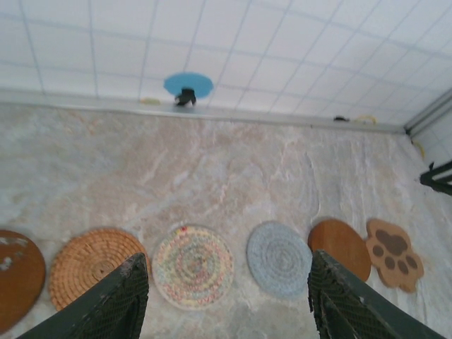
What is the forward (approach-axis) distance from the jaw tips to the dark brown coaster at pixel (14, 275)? 13.0cm
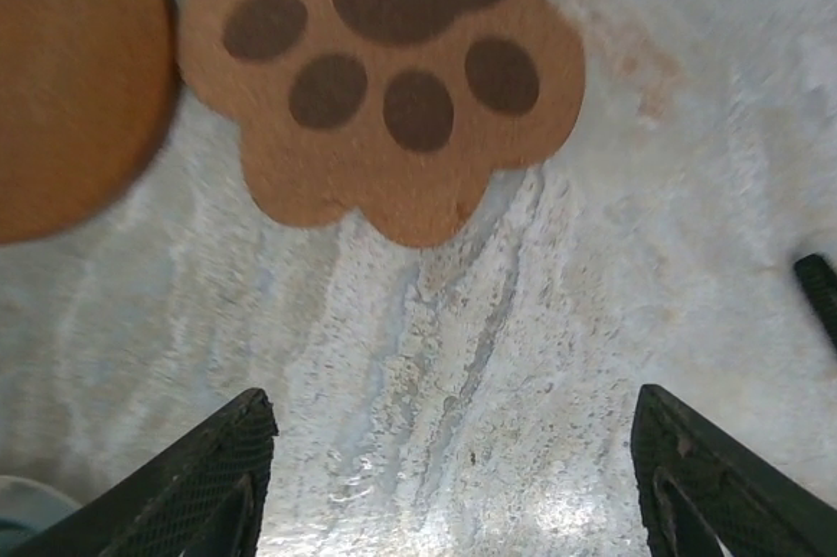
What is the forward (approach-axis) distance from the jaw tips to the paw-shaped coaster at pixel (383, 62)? 9.5cm
